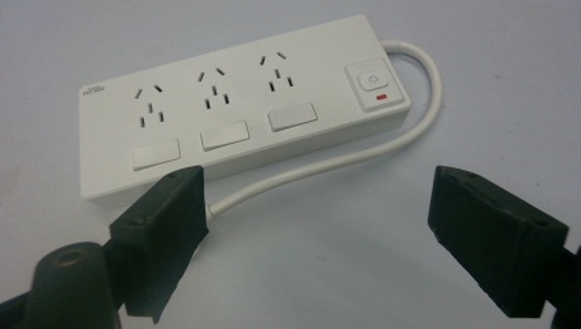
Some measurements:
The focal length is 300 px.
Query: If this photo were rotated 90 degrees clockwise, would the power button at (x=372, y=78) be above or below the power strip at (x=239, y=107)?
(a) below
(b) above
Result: a
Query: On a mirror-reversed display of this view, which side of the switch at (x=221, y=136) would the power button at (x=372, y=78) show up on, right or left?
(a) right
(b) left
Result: b
